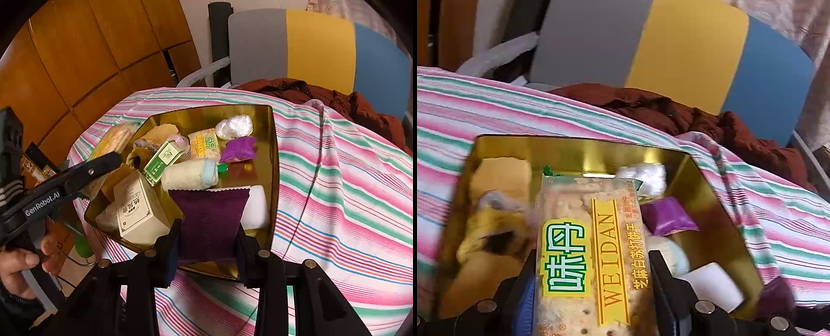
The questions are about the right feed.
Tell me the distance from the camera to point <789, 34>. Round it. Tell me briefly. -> Somewhere near 96 cm.
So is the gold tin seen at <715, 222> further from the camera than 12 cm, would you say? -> yes
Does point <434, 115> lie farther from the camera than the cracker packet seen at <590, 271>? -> yes
